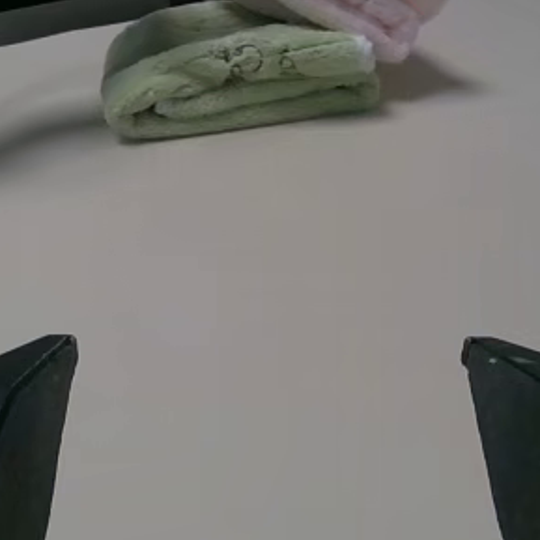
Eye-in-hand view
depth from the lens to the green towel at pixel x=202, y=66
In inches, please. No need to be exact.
18

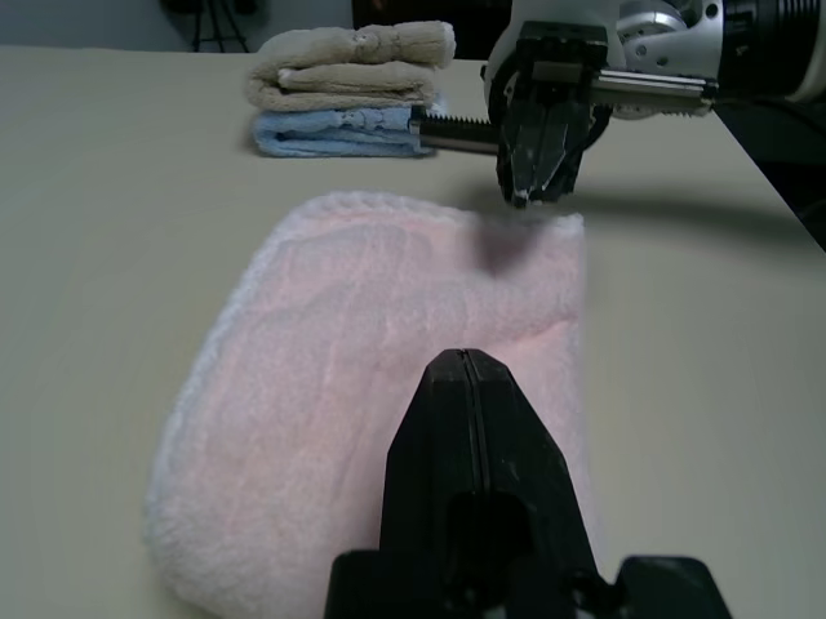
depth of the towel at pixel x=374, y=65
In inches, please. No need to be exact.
17

